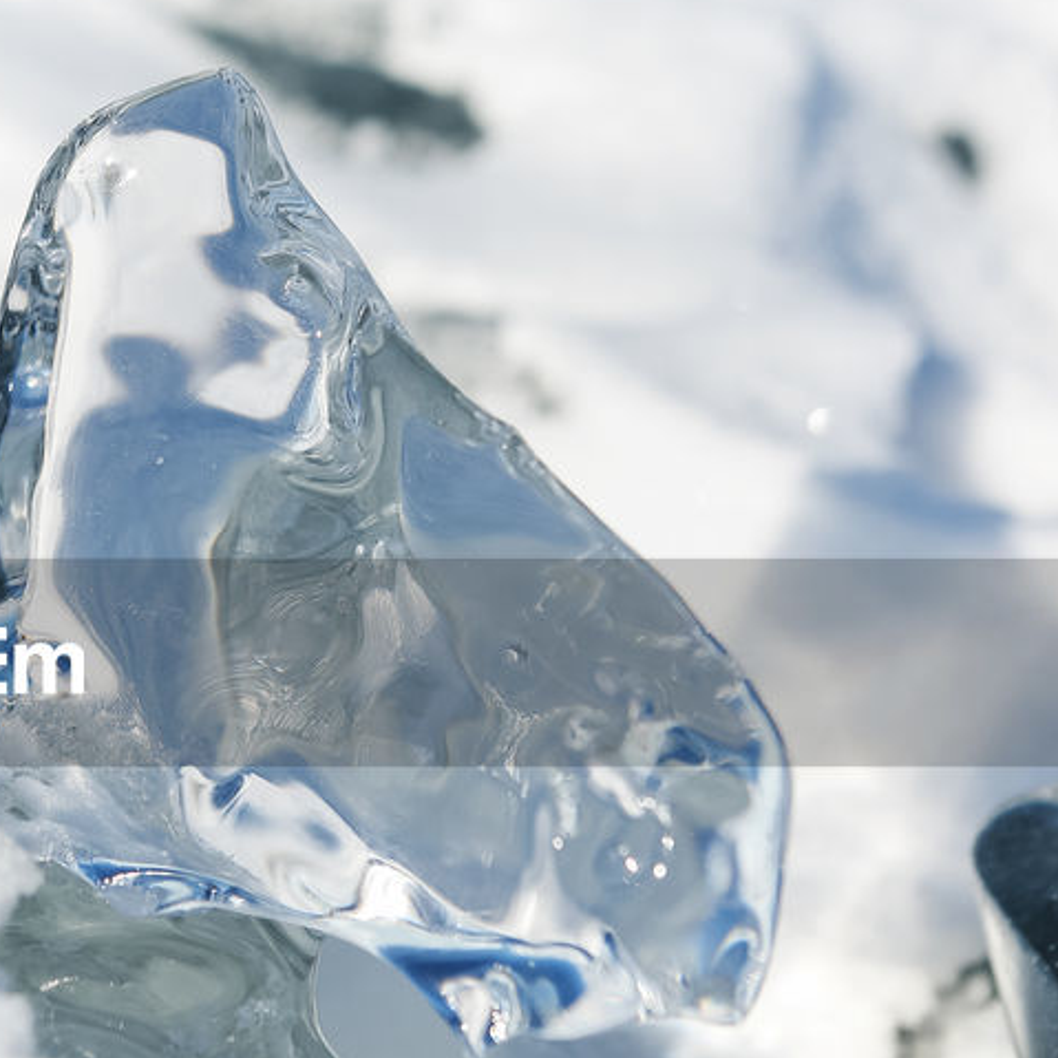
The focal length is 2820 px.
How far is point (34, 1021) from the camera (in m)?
0.451
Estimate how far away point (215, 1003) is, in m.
0.476
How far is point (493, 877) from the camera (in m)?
0.470
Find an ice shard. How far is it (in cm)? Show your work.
Pixel: (328, 615)
Opposite edges: (14, 257), (685, 1012)
Size in the image = √((685 − 14)² + (1012 − 257)²) = 1010 px
True size ≈ 17.0 cm
Distance from the camera = focal length × true size / size in the image = 2820 × 17.0 / 1010 = 47.5 cm
